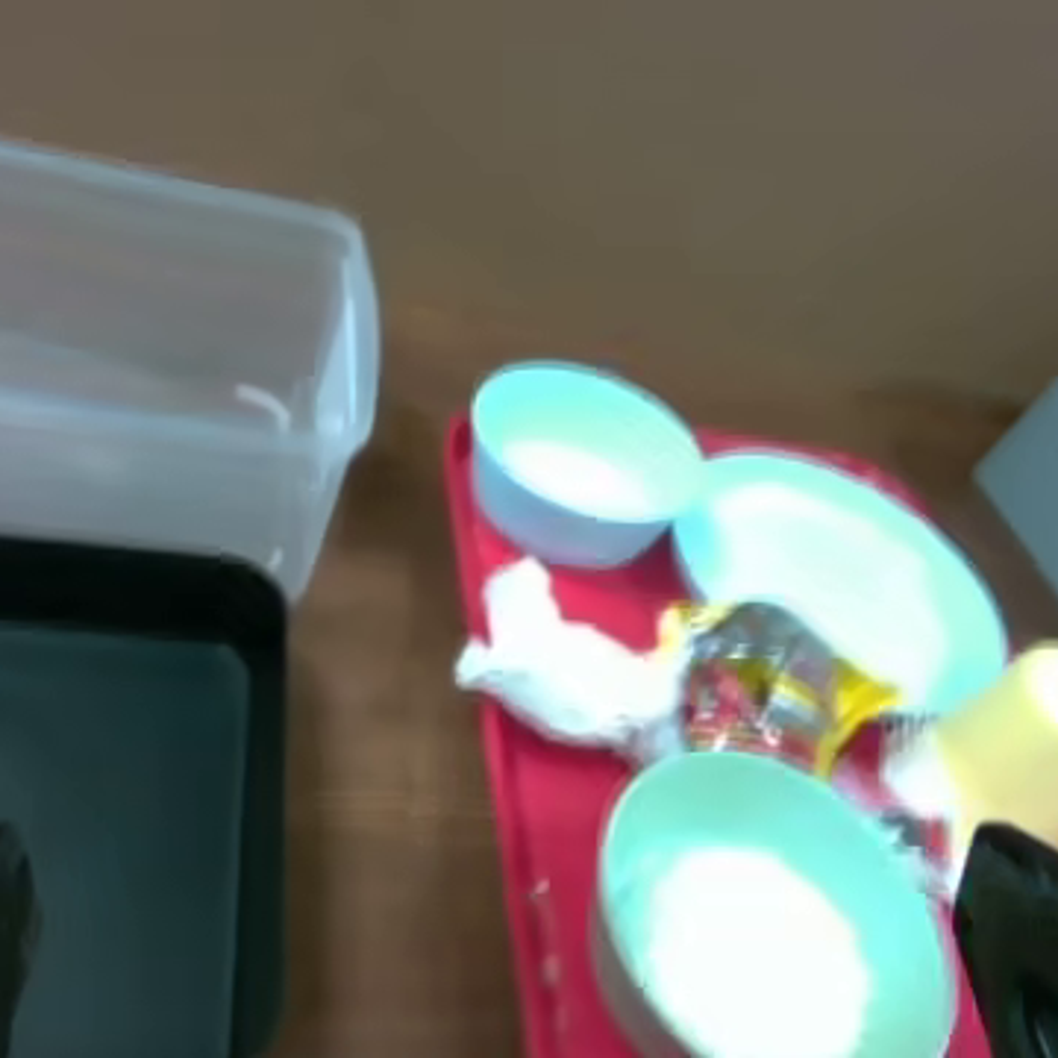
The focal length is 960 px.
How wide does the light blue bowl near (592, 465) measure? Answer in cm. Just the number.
11.4
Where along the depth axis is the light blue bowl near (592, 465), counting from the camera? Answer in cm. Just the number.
48.2
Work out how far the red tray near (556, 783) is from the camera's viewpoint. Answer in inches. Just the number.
14.5
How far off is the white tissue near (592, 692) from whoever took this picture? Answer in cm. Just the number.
36.2
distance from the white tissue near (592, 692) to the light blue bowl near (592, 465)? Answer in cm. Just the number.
15.3
